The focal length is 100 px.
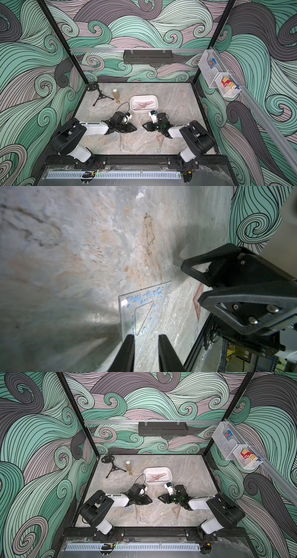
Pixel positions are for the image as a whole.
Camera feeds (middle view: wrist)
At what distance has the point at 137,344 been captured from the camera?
116 millimetres

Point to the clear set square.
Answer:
(145,308)

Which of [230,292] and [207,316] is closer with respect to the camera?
[230,292]

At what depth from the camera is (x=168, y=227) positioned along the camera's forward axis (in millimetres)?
136

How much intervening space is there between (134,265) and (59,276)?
0.192 ft

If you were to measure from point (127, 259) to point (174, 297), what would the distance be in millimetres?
104

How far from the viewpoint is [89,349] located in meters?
0.079

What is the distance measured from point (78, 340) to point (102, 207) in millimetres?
90

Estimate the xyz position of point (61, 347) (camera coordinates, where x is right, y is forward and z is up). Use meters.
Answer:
(-0.054, 0.067, -0.040)

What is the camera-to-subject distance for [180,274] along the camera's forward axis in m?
0.172

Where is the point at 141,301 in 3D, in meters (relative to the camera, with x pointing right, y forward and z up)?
(-0.006, 0.113, -0.021)

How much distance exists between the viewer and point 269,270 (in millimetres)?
119

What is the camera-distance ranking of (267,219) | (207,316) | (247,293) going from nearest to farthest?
(247,293)
(207,316)
(267,219)

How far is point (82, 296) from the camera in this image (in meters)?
0.073

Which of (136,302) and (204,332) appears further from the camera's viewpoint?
(204,332)

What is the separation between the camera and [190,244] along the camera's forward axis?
190 millimetres

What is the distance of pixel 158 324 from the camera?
143mm

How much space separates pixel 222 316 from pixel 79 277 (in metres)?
0.154
